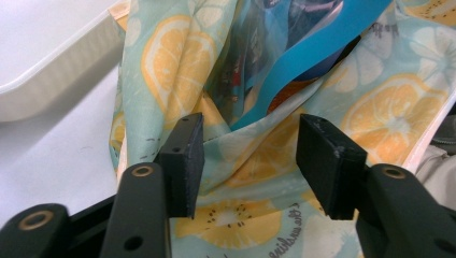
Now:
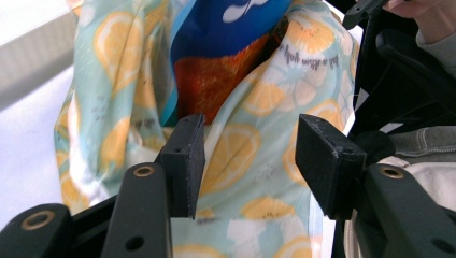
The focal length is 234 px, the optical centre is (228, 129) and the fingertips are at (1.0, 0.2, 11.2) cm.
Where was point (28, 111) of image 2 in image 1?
[79, 124]
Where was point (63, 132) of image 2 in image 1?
[118, 147]
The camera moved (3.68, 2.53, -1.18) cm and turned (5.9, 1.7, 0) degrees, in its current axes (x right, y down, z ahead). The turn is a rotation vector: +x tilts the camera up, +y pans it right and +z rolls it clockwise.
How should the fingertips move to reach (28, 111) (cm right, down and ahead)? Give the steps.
Match in image 1: (79, 124)
Lens distortion: small
Corrected for the turn = (79, 124) rotated by (-5.9, -1.7, 0) degrees = (69, 148)
Parallax in x = 69 - 28 = 41 px
Pixels from centre = 69 - 228 = -159 px
Depth = (focal length · move right - pixels from centre · move ahead) / parallax = (234 · 3.68 - (-159) · (-1.18)) / 41 = (861.12 - 187.62) / 41 = 673.5 / 41 = 16.4 cm
Right of the camera = (x - centre x) · depth / focal length = (28 - 228) · 16.4 / 234 = -14.0 cm
Down from the camera = (y - centre y) · depth / focal length = (111 - 129) · 16.4 / 234 = -1.3 cm
From the fingertips = (right, down, depth) - fingertips = (-14.0, -1.3, 16.4) - (1.0, 0.2, 11.2) = (-15.0, -1.5, 5.2) cm
Between the fingers? no
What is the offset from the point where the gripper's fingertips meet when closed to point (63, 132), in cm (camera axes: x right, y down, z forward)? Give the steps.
Match in image 1: (118, 147)
Lens distortion: small
Corrected for the turn = (118, 147) rotated by (-5.9, -1.7, 0) degrees = (108, 172)
Parallax in x = 108 - 63 = 45 px
Pixels from centre = 108 - 228 = -120 px
Depth = (focal length · move right - pixels from centre · move ahead) / parallax = (234 · 3.68 - (-120) · (-1.18)) / 45 = (861.12 - 141.6) / 45 = 719.52 / 45 = 16.0 cm
Right of the camera = (x - centre x) · depth / focal length = (63 - 228) · 16.0 / 234 = -11.3 cm
Down from the camera = (y - centre y) · depth / focal length = (132 - 129) · 16.0 / 234 = 0.2 cm
From the fingertips = (right, down, depth) - fingertips = (-11.3, 0.2, 16.0) - (1.0, 0.2, 11.2) = (-12.3, 0.0, 4.8) cm
Between the fingers? no
